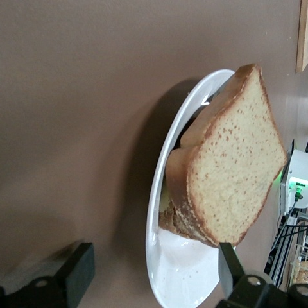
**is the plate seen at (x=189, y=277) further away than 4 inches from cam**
Yes.

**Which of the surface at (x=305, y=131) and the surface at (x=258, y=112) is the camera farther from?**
The surface at (x=305, y=131).

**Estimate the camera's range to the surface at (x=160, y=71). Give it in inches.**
7.4 inches.

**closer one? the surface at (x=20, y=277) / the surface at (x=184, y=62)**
The surface at (x=20, y=277).

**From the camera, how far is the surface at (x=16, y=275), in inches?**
4.8 inches.

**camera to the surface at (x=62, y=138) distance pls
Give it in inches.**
5.2 inches.

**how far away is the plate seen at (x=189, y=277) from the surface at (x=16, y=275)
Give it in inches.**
6.3 inches.

